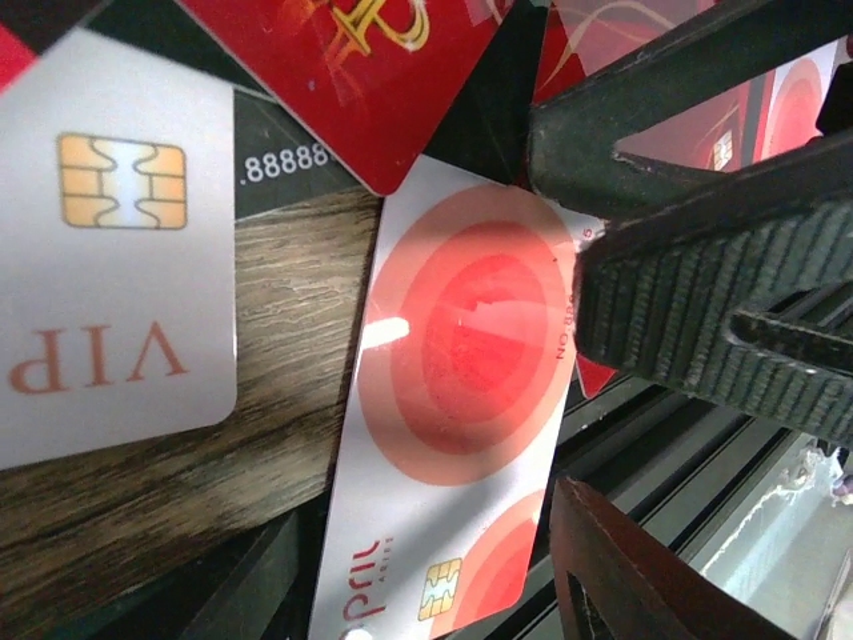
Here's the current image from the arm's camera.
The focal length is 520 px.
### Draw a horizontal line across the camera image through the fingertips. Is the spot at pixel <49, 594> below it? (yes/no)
Yes.

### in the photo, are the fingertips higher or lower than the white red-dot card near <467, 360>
The fingertips are lower in the photo.

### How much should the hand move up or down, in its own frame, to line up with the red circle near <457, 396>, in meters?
In the tool frame, the vertical correction needed to align with the red circle near <457, 396> is 0.022 meters up.

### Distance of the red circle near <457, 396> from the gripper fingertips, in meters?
The fingertips are 0.023 meters from the red circle near <457, 396>.

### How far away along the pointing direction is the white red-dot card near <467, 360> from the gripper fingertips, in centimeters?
0.8 centimeters ahead.

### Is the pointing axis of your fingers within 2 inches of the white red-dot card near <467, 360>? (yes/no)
Yes.

